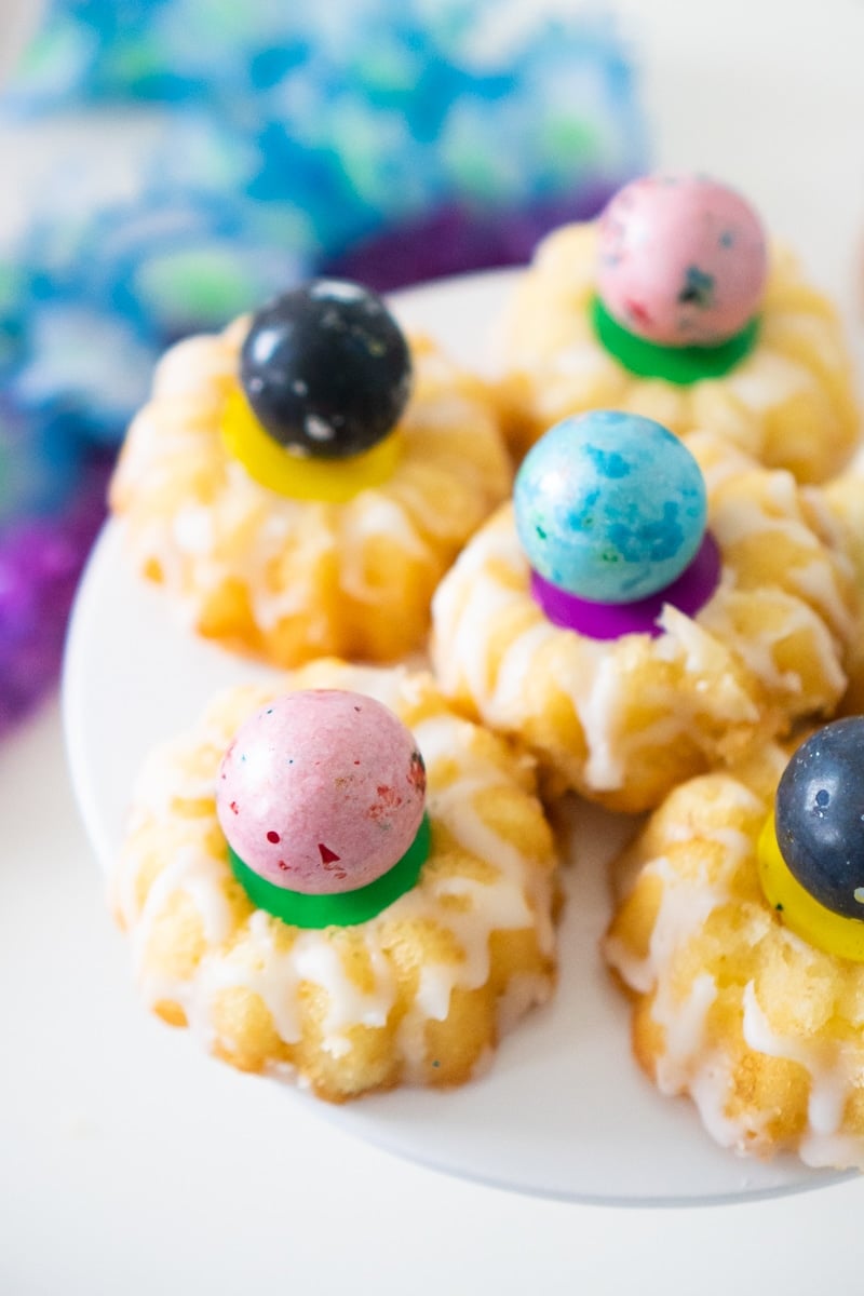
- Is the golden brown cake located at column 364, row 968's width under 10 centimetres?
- Yes
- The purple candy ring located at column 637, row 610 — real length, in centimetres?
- around 2.3 centimetres
